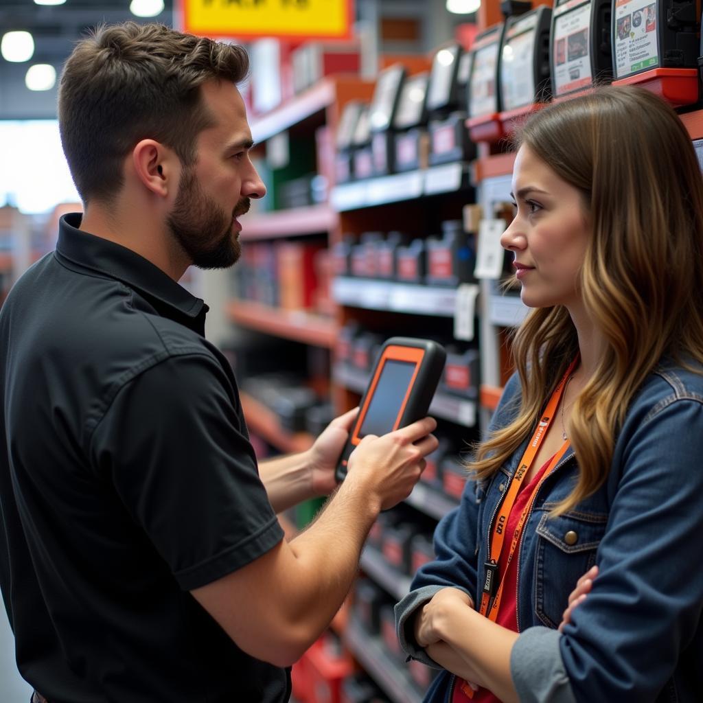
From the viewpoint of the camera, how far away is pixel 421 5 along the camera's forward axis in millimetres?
10570

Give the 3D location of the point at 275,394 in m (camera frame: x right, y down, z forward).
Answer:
(-0.41, 0.23, 4.64)

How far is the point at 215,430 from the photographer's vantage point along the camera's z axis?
1.23 m

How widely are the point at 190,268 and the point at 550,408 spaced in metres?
6.08

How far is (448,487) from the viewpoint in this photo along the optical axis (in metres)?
2.55

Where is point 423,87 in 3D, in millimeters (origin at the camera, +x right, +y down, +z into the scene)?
(224, -817, 2658)

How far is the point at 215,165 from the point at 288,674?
922mm

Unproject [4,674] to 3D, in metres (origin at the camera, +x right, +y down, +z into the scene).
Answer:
(-1.78, 1.66, 4.40)

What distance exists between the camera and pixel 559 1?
1685mm

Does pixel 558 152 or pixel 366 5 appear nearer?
pixel 558 152

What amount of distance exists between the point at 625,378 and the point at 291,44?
4.09 metres

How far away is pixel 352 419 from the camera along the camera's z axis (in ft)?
6.50

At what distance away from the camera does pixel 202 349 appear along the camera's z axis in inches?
49.3

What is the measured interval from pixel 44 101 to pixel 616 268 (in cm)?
1398

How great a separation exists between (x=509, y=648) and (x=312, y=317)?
9.84 feet

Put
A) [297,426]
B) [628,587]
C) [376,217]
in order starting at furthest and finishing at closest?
1. [297,426]
2. [376,217]
3. [628,587]

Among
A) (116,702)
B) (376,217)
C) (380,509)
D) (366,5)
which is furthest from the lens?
(366,5)

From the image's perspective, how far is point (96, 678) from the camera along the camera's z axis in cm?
132

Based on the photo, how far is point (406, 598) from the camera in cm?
150

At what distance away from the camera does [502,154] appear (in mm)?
2004

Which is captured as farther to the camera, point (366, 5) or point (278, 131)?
point (366, 5)

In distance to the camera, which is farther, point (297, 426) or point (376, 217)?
point (297, 426)

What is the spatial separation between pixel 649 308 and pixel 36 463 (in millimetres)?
928
